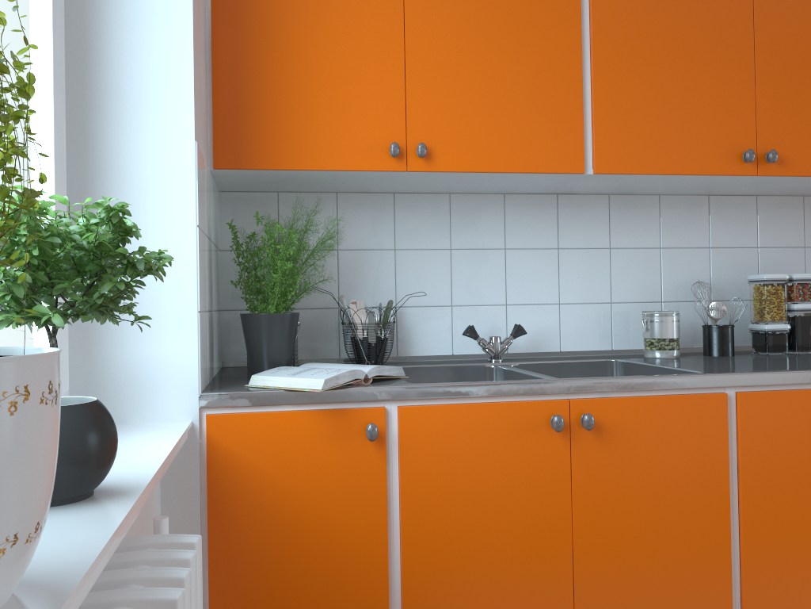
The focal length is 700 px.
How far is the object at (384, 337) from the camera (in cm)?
214.9
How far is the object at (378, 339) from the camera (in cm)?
217.1
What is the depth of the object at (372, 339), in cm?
218.2
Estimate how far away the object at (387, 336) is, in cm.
217.0
